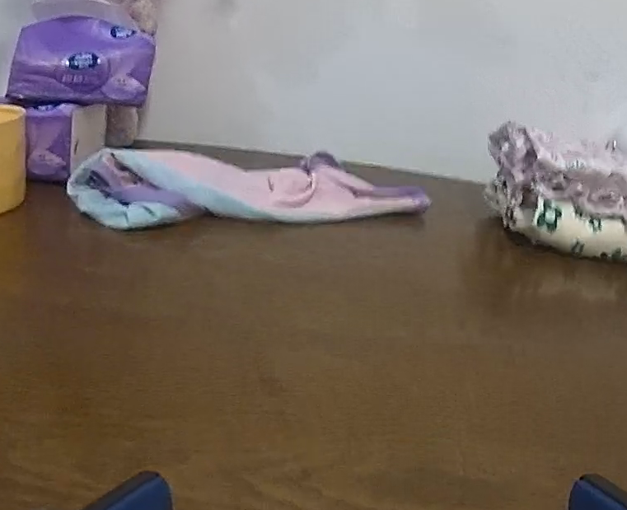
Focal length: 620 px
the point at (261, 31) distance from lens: 72 cm
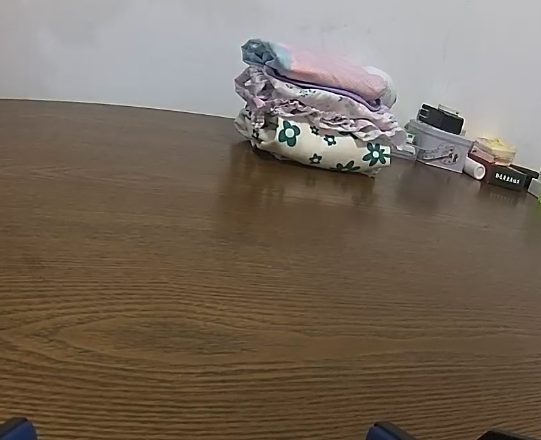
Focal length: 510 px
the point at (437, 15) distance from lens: 81 cm
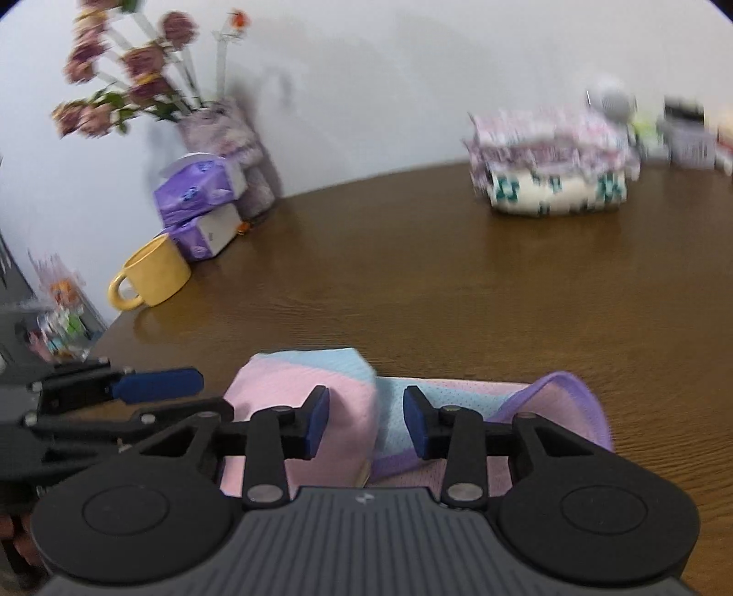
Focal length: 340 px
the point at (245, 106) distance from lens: 56 cm
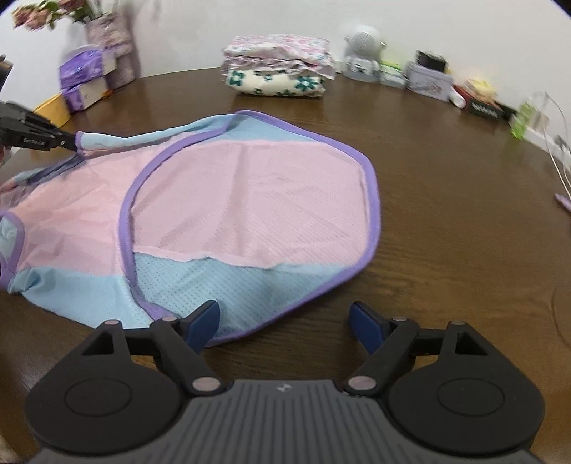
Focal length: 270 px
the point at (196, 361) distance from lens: 6 cm
